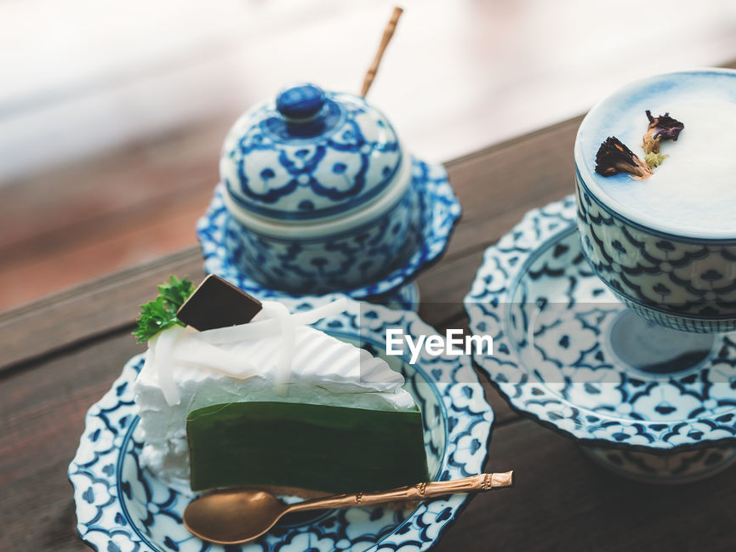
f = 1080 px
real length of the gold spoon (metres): 0.123
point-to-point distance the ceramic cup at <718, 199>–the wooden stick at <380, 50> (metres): 0.209
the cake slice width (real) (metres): 0.065
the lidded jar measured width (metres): 0.085
